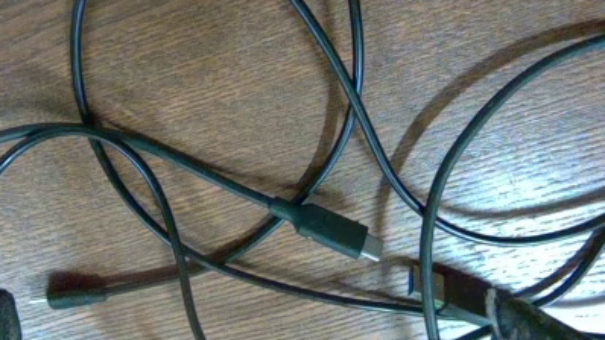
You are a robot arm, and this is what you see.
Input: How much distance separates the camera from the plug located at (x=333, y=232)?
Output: About 17.7 cm from the camera.
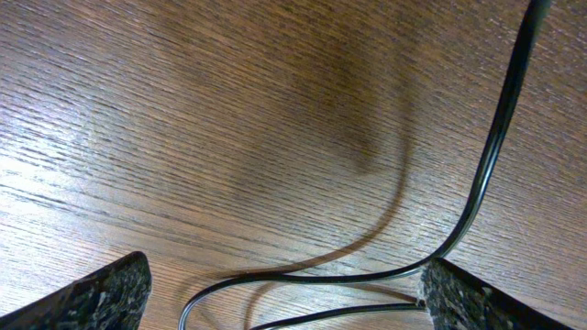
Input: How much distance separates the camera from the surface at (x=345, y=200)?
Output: About 11.8 cm from the camera.
